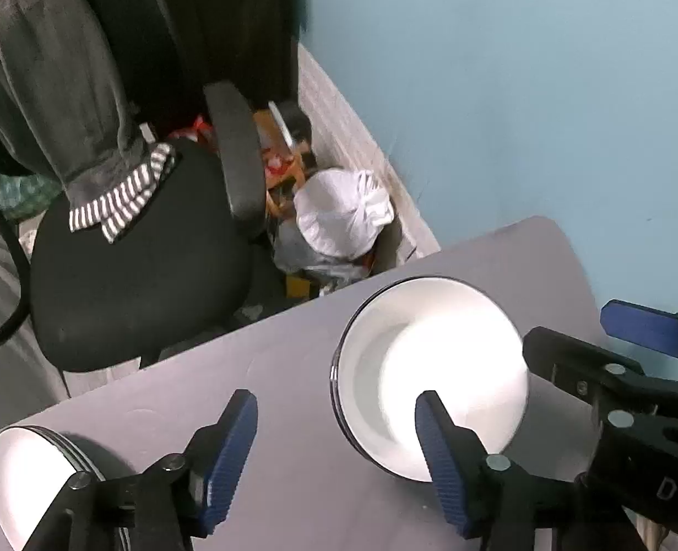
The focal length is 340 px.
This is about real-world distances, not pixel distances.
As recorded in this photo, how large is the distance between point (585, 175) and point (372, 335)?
10.88 inches

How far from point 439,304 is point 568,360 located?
106mm

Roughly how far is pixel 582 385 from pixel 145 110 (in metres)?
0.972

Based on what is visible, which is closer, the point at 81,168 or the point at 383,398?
the point at 383,398

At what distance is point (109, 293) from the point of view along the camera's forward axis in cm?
48.6

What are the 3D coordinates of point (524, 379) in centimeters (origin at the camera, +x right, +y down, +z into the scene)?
(10.7, 5.8, 16.8)

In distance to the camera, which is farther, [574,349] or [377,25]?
[377,25]

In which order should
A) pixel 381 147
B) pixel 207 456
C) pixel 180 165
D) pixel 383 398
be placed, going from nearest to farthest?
pixel 207 456, pixel 383 398, pixel 180 165, pixel 381 147

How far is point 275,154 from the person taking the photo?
0.751 meters

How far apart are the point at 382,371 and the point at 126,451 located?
0.756 feet

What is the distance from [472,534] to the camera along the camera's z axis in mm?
58

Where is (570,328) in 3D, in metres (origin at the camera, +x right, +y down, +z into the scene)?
(0.242, 0.049, 0.291)

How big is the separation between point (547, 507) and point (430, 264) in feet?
0.832

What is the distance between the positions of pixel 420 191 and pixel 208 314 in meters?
0.431

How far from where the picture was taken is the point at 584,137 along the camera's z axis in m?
0.248

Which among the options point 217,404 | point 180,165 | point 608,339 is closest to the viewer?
point 217,404

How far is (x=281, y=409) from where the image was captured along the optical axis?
0.250m

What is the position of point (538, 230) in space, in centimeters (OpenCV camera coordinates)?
(21.8, -5.4, 32.3)

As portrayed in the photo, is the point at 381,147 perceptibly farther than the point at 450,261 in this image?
Yes

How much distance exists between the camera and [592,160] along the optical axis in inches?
9.85

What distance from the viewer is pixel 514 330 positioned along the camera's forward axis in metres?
0.177

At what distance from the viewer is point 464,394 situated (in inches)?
7.55

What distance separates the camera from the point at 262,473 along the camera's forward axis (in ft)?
0.758
